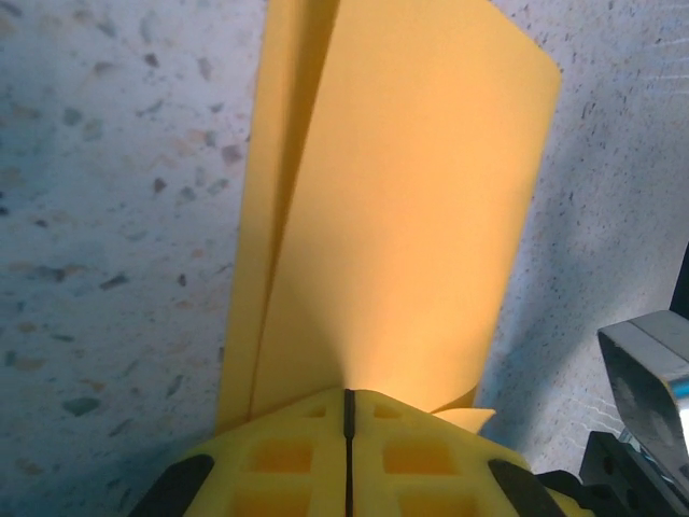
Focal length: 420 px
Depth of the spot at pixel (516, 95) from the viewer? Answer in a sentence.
The spot at pixel (516, 95) appears at a camera distance of 4.6 inches.
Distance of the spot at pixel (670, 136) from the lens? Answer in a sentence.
The spot at pixel (670, 136) lies at roughly 10.3 inches from the camera.
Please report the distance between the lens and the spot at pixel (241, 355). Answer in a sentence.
The distance between the lens and the spot at pixel (241, 355) is 2.9 inches.
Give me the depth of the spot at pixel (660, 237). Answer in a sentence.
The photo places the spot at pixel (660, 237) at a depth of 13.0 inches.
